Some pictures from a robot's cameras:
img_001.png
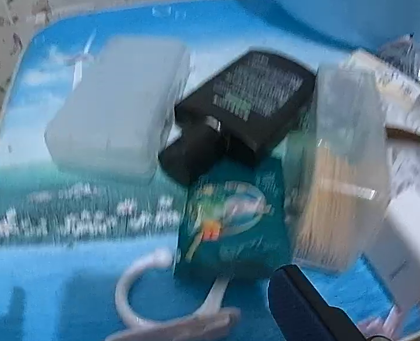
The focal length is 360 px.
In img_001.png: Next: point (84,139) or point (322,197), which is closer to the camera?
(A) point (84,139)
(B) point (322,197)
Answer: B
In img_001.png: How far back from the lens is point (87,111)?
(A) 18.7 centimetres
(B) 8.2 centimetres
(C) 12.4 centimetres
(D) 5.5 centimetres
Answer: A
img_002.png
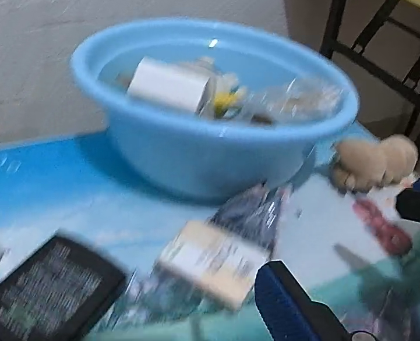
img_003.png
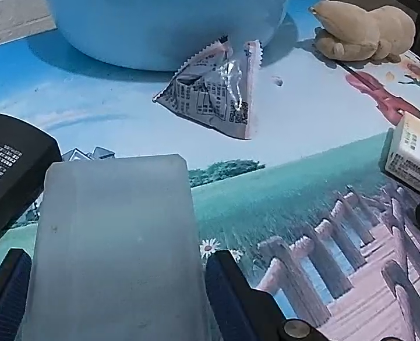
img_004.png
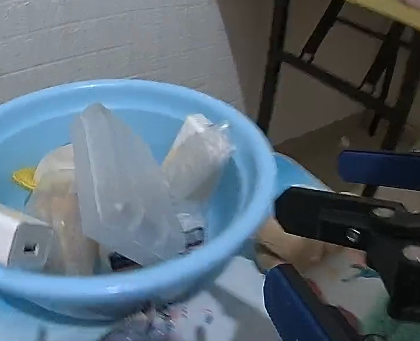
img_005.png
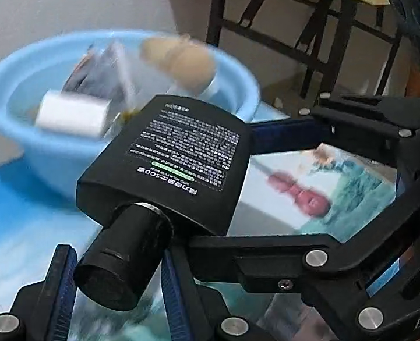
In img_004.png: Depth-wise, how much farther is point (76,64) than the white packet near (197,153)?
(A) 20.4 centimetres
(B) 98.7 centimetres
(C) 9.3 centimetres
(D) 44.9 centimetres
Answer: D
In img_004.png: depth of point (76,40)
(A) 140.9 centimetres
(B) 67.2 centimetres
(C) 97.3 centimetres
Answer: B
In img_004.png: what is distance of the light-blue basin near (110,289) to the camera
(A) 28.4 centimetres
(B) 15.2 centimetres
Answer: B
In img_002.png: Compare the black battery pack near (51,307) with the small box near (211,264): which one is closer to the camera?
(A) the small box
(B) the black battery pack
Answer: B
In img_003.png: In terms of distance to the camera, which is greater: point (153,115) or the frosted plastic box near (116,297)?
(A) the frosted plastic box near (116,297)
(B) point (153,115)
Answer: B
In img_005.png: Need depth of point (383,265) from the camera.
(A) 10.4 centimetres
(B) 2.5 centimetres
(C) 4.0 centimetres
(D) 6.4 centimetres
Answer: A
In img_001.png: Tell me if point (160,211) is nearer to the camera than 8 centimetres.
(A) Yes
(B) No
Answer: B
